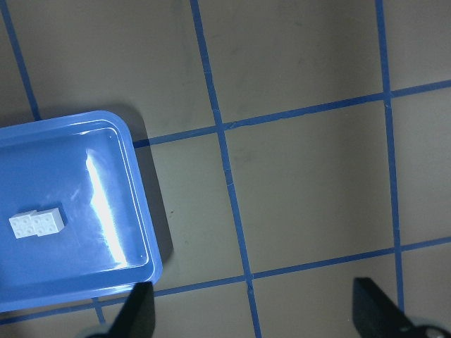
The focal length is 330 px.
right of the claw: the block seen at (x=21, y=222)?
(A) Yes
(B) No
B
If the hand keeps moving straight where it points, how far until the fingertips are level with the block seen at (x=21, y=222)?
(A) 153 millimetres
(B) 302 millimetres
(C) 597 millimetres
B
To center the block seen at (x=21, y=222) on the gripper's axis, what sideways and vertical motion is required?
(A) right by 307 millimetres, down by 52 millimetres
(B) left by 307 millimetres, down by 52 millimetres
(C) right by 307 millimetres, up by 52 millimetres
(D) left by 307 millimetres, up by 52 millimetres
B
